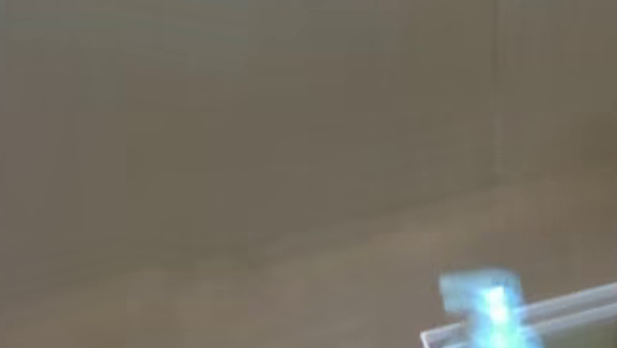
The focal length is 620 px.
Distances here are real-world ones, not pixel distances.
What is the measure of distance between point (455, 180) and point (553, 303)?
0.327 m

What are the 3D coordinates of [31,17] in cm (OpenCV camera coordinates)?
(-25.7, -14.5, 61.1)

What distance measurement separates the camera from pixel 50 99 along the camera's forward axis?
0.649 meters

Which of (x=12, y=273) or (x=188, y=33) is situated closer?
(x=188, y=33)

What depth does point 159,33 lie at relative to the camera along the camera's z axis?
0.642 m

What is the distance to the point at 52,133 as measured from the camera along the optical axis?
666 millimetres

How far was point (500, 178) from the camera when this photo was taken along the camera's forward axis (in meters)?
0.815

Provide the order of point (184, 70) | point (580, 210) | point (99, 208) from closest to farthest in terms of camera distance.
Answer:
1. point (184, 70)
2. point (99, 208)
3. point (580, 210)

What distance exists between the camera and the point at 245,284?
730mm

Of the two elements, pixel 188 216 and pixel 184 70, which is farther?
pixel 188 216

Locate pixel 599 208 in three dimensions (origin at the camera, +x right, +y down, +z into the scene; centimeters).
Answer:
(37.5, 4.5, 75.9)

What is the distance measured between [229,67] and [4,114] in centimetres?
22.7

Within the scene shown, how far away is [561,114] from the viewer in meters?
0.787

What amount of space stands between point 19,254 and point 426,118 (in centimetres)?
49.6

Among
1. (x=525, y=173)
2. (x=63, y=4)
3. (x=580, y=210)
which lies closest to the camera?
(x=63, y=4)

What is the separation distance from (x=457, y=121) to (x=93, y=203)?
0.438 meters

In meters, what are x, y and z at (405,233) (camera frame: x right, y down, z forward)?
(0.125, 0.076, 0.771)

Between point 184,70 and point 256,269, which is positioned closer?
point 184,70

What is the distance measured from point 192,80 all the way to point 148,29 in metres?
0.066

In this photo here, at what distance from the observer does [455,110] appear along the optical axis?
0.753 m

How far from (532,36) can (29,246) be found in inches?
24.95

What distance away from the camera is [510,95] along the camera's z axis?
75.9cm

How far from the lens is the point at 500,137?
2.573 ft
